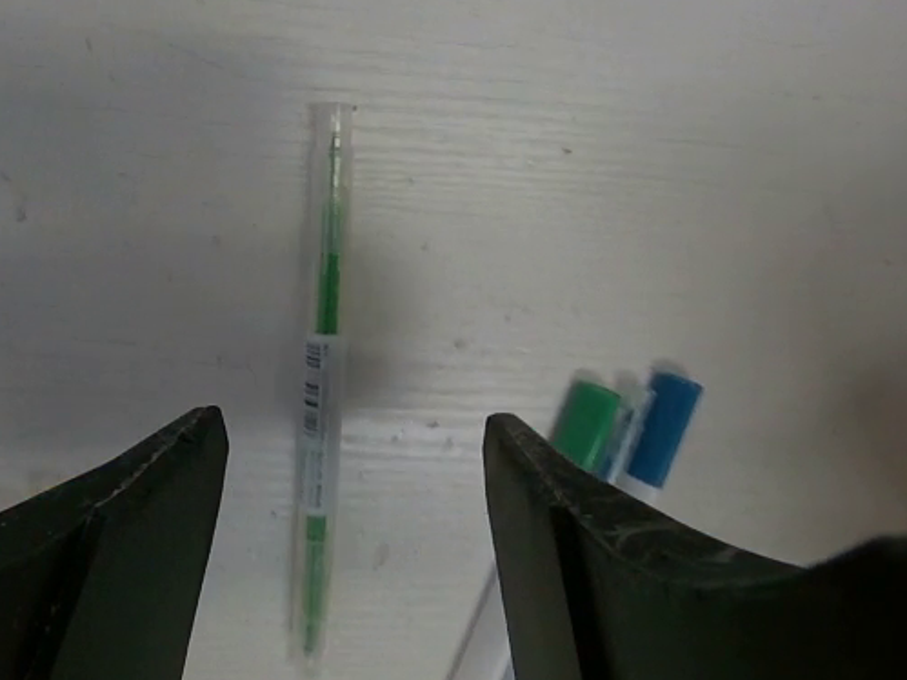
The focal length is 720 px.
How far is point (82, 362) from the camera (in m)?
0.175
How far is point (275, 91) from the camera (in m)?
0.166
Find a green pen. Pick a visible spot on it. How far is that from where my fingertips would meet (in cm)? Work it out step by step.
Where the fingertips would meet: pixel (351, 427), depth ≈ 14.9 cm
Green pen: pixel (320, 440), depth ≈ 19.1 cm
Forward = object depth − fingertip depth = 19.1 − 14.9 = 4.2 cm
Right of the fingertips ≈ -1.0 cm
Down from the fingertips ≈ 0.8 cm
Distance = √(forward² + right² + down²) = √(4.2² + (-1.0)² + 0.8²) = 4.4 cm
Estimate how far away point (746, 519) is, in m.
0.224
